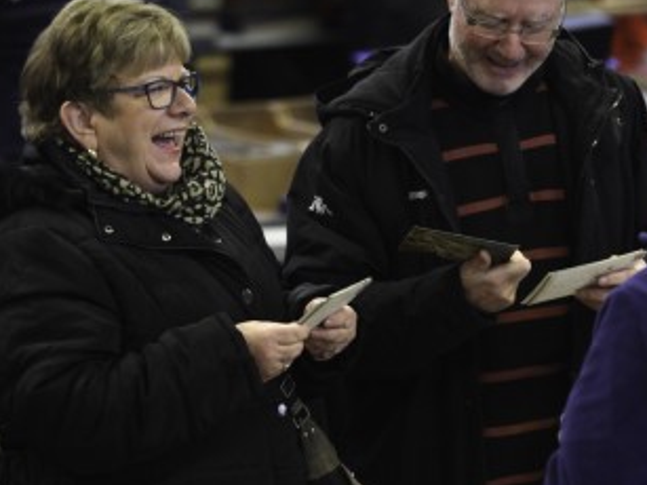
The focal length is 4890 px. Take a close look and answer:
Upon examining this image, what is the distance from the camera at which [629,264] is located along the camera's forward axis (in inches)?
304

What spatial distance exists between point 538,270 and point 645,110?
1.33ft

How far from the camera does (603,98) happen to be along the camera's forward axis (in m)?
8.27

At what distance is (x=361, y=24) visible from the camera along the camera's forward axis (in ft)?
52.6

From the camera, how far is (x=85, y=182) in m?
7.43

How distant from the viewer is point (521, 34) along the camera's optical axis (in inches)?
314

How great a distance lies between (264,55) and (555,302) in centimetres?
850

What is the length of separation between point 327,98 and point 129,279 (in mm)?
1207

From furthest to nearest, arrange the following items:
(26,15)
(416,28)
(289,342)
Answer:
(416,28), (26,15), (289,342)

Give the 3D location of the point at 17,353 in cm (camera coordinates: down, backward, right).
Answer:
(16, -716, -45)

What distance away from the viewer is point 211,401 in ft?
23.6

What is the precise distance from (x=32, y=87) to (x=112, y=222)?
0.34m

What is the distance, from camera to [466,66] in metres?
8.11

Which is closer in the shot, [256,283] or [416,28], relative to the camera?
[256,283]

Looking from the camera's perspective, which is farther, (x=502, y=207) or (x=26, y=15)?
(x=26, y=15)

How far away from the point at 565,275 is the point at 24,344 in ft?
3.23

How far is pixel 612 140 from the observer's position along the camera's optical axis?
27.1 feet

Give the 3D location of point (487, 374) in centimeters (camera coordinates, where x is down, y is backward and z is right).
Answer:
(22, -819, 28)

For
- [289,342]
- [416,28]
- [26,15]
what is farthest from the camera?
[416,28]

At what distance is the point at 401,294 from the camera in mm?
7886

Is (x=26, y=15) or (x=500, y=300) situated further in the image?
(x=26, y=15)

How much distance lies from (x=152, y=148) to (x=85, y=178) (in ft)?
0.41

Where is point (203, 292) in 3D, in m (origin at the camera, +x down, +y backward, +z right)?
(0.08, -7.47, -0.18)
